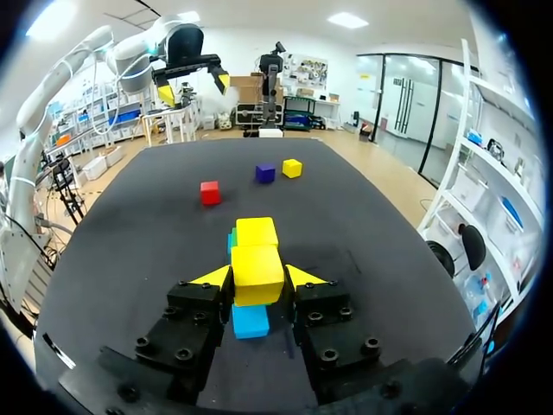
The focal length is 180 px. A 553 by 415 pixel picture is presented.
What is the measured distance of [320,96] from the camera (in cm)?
397.1

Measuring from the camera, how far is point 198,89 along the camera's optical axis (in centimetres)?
336.4

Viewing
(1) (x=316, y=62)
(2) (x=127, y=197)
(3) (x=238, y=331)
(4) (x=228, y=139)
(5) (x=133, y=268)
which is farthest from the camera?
(1) (x=316, y=62)

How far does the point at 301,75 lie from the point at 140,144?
3.993m

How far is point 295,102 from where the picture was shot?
3.875 meters

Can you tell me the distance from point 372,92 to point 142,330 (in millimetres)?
5133

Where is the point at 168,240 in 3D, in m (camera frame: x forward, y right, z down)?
(0.235, -0.140, 0.057)

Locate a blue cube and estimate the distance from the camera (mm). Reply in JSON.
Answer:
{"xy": [251, 322], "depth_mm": 131}

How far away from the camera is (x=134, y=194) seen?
32.1 centimetres

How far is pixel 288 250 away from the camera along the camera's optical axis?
23.7 cm

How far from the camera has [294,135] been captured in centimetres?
352.6

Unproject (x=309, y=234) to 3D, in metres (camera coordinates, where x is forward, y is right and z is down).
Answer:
(0.261, 0.067, 0.049)

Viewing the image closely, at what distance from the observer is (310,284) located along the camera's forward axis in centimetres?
7.8

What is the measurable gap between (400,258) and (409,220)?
181.5 centimetres

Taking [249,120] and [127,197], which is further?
[249,120]

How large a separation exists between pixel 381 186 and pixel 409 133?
6.570 ft

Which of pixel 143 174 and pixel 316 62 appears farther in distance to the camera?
pixel 316 62

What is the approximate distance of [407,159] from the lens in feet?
9.260
